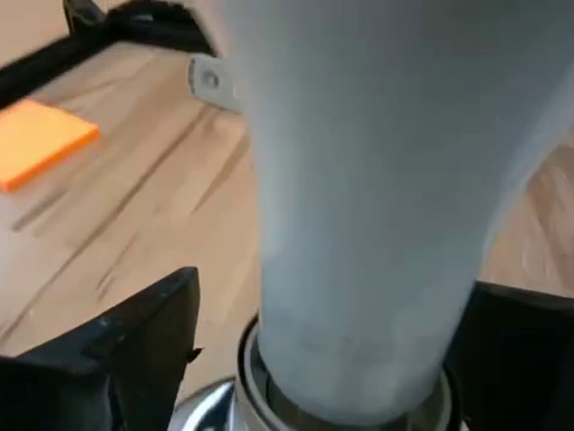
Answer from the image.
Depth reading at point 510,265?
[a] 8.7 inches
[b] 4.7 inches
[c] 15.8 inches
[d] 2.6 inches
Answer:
a
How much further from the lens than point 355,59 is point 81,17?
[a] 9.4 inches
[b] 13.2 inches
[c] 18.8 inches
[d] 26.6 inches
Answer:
b
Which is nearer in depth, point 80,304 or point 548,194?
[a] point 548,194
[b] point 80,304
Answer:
b
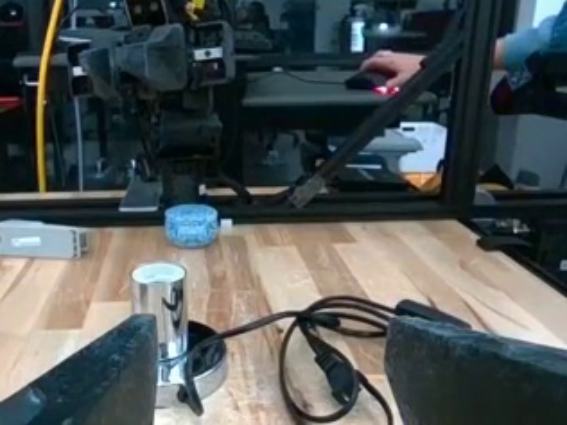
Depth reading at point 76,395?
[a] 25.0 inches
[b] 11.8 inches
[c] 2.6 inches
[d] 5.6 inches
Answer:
c
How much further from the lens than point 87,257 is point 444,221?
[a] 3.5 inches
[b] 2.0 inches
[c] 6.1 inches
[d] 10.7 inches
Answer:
c
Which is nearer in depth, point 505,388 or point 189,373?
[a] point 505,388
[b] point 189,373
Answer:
a
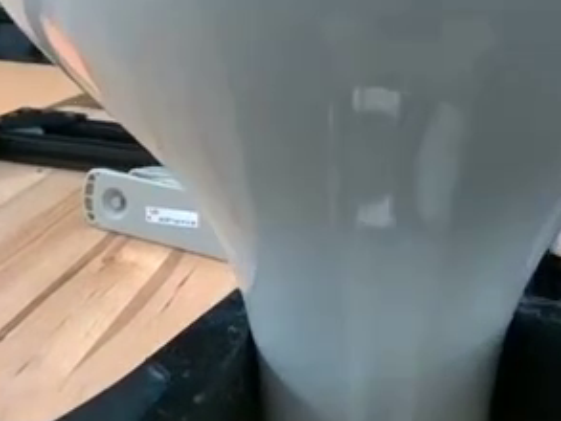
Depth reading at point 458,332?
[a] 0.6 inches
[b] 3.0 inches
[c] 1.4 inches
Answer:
b
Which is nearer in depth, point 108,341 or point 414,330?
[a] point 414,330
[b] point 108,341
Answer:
a
